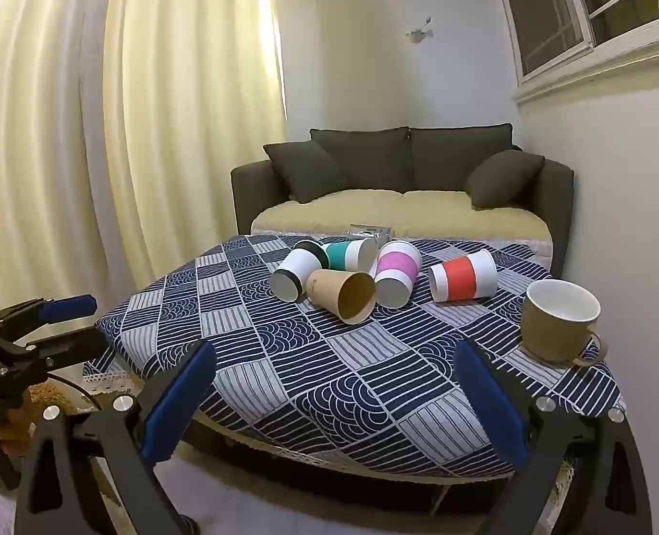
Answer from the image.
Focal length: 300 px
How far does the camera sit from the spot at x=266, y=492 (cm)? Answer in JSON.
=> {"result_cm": 49.6}
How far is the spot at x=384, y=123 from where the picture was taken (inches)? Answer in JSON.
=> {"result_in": 58.4}
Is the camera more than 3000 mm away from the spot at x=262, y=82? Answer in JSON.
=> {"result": false}
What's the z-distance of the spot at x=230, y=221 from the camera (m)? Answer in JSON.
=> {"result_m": 1.446}
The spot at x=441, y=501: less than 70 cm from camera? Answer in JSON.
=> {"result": true}
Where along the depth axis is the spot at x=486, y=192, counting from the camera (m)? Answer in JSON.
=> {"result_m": 0.948}
